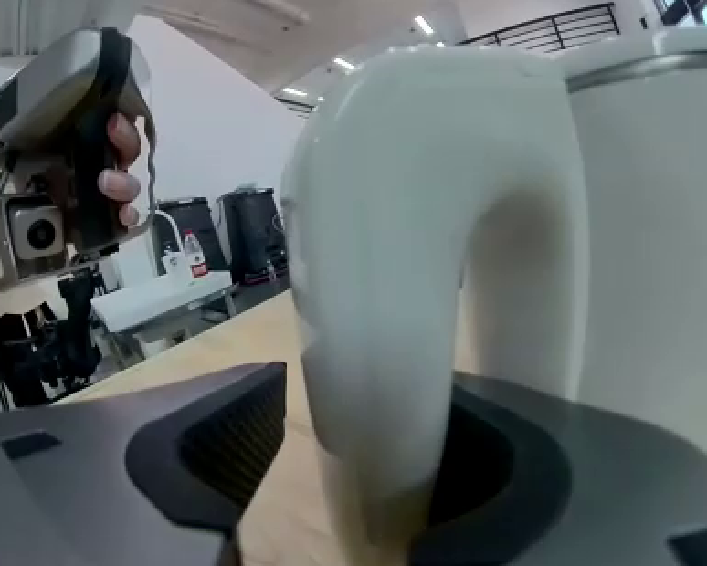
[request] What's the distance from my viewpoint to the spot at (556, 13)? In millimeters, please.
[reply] 2993 millimeters or so.
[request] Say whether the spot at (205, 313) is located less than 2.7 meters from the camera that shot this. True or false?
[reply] True
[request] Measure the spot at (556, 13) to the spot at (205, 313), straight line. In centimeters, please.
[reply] About 708.4 centimeters.
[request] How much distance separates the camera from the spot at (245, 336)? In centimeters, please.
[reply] I'd estimate 65.0 centimeters.
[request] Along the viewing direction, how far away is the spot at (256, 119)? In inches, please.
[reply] 132.7 inches from the camera.
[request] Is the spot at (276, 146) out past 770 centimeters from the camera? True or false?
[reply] False
